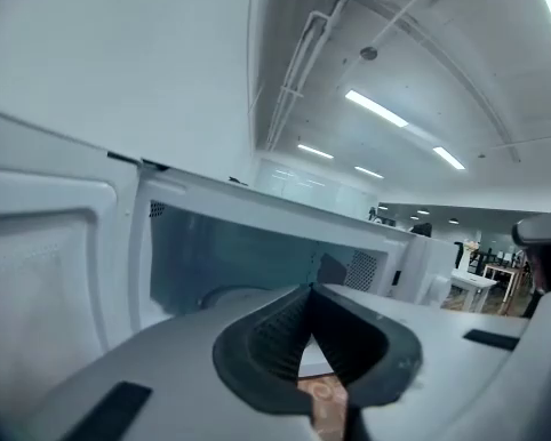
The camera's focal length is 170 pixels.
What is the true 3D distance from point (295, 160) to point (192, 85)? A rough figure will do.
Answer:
518 centimeters
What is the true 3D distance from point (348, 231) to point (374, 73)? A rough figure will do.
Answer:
339 centimeters
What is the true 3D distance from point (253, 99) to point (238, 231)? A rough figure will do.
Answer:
234 centimeters
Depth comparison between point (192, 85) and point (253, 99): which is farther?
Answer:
Point (253, 99)
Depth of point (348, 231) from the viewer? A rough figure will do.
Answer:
17 centimeters
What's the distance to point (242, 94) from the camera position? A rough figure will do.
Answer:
152 centimeters
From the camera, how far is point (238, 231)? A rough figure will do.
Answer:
42 centimeters
